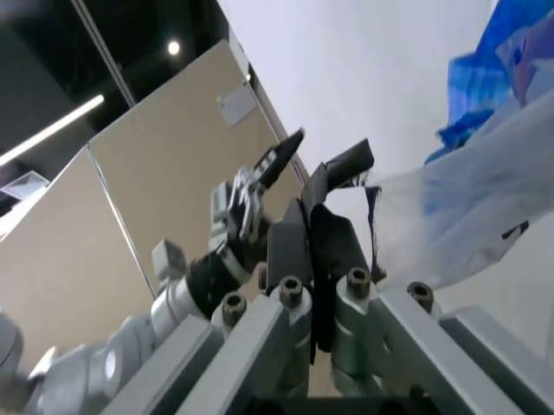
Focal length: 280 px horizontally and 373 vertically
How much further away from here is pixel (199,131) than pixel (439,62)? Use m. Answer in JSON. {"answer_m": 1.80}
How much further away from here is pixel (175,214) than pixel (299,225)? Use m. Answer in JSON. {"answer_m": 2.04}
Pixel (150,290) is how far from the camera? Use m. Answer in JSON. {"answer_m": 2.13}
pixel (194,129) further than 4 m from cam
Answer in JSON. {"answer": false}
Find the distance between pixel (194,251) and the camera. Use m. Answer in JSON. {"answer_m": 2.13}
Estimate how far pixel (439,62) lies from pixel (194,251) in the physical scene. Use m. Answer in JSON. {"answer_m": 1.95}
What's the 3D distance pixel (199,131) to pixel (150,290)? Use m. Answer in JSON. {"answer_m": 0.99}
